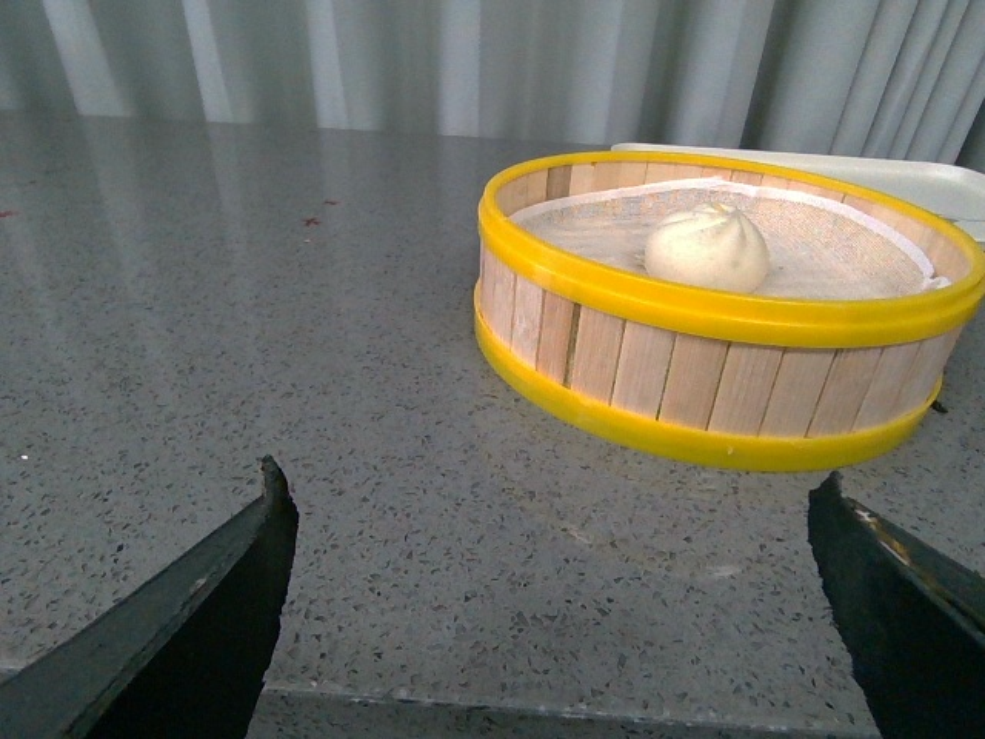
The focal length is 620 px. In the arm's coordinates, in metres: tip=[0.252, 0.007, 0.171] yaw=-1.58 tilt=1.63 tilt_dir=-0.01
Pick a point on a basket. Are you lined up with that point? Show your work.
Basket: at (862, 248)
Where the gripper would land, going straight down: below the image
Error right in the image ~ 0.195 m
Error up in the image ~ 0.248 m
Image right, in the arm's axes = (cos(yaw), sin(yaw)) = (cos(-1.58), sin(-1.58)) = (-0.009, -1.000)
Image up, in the arm's axes = (-sin(yaw), cos(yaw)) = (1.000, -0.009)
Move = error right * image right + error up * image up = 0.195 * (-0.009, -1.000) + 0.248 * (1.000, -0.009) = (0.246, -0.197) m
New position = tip + move = (0.252, 0.007) + (0.246, -0.197) = (0.498, -0.190) m
Distance to move = sqrt(0.246**2 + (-0.197)**2) = 0.315 m
Lined up (within 0.02 m)? 0.315 >= 0.02, so no
